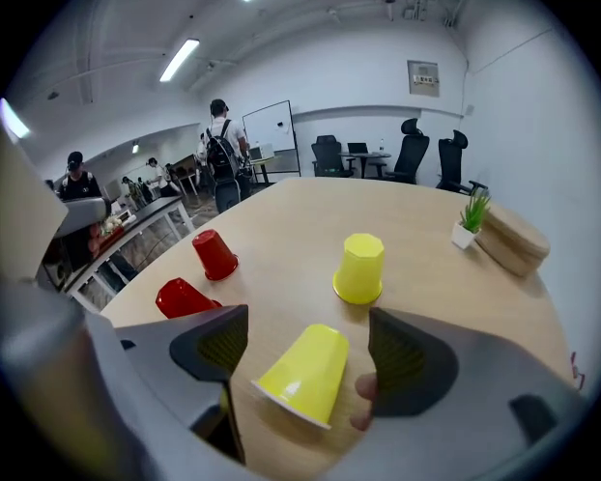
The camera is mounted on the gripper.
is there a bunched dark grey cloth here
No
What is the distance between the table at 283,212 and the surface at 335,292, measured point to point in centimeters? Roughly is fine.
31
